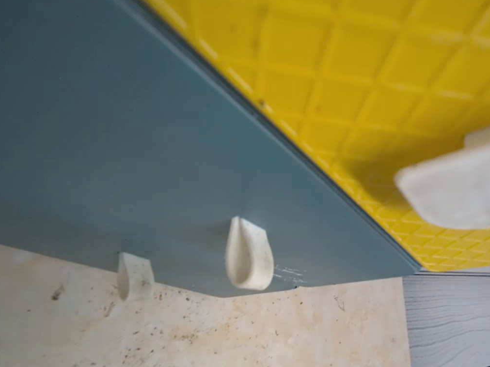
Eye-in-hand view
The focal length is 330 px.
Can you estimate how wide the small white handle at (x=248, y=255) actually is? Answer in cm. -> ~1.6 cm
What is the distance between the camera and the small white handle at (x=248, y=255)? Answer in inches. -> ~4.3 in
